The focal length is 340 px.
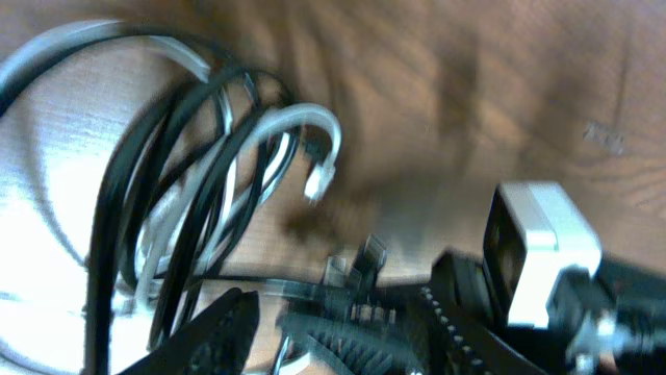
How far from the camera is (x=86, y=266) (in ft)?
0.498

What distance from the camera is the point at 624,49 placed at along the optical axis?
0.878 ft

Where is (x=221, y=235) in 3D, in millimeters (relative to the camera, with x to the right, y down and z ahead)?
(-59, 25, 174)

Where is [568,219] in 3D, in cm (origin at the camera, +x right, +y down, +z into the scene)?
(7.8, 1.0, 11.2)

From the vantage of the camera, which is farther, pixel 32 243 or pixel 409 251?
pixel 409 251

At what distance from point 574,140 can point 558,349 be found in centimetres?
23.5

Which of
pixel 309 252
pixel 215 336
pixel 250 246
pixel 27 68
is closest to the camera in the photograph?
pixel 215 336

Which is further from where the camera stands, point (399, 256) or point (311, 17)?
point (399, 256)

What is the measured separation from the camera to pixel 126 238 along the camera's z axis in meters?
0.151

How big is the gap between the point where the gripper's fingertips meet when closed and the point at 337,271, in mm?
129

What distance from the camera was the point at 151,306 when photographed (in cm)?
16.9

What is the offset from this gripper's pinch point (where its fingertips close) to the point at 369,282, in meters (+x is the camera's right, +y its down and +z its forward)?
(0.017, 0.012, 0.066)

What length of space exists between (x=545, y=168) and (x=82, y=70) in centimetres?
31.6

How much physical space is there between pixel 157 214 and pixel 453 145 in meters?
0.179

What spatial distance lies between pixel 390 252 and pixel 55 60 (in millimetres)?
205

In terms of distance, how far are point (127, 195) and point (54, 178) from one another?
2.6 cm

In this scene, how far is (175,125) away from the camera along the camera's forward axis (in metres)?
0.145

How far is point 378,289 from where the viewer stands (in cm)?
15.8

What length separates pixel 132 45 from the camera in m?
0.127

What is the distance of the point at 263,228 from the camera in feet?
0.608

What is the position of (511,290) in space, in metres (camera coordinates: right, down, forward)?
(0.063, 0.036, 0.119)

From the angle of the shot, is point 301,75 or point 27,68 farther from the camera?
point 301,75

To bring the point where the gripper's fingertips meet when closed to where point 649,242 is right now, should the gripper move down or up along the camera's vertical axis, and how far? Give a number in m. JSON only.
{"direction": "down", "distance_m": 0.044}

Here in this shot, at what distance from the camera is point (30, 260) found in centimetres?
14.1

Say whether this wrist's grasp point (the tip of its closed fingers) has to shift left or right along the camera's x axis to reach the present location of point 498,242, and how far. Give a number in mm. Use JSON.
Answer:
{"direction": "right", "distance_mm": 65}

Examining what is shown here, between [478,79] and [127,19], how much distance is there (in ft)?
0.616

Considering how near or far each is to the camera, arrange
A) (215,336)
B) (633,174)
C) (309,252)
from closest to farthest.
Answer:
(215,336) → (309,252) → (633,174)
